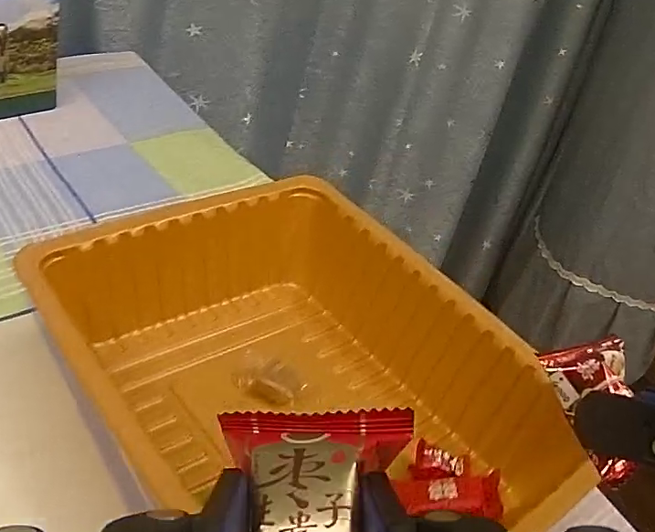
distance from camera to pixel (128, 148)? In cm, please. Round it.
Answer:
Around 57 centimeters
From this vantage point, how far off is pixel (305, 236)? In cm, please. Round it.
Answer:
Around 46 centimeters
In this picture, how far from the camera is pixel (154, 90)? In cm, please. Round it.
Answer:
Around 68 centimeters
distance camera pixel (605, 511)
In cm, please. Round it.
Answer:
Around 36 centimeters
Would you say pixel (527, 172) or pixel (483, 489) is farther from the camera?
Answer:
Pixel (527, 172)
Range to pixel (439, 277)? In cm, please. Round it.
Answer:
Around 40 centimeters
